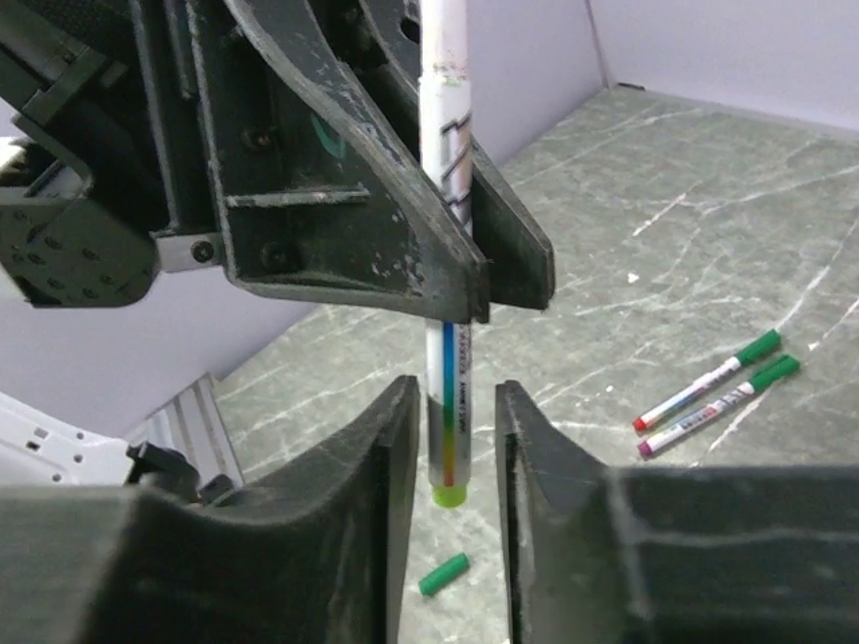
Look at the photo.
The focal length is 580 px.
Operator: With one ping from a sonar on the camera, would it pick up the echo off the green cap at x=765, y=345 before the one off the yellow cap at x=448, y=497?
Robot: No
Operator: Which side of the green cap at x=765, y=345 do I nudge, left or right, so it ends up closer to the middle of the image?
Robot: Right
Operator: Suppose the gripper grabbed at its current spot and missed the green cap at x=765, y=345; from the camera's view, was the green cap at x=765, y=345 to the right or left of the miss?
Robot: Right
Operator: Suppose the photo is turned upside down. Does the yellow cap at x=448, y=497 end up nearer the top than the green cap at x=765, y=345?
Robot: Yes
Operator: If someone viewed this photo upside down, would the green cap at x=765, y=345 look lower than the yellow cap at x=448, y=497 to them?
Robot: Yes
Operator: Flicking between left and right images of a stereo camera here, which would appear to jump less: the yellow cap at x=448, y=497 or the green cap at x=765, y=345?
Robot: The green cap
